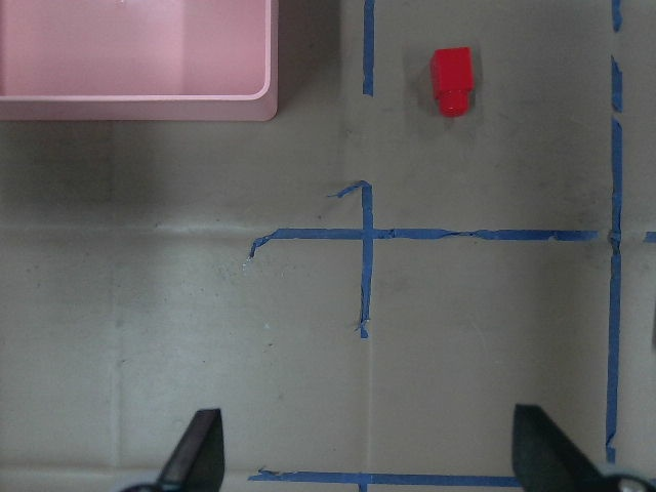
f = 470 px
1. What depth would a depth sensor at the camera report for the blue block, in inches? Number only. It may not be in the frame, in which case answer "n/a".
n/a
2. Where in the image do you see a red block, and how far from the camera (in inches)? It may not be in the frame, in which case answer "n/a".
(452, 81), 16.9 in
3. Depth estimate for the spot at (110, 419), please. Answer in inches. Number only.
18.6
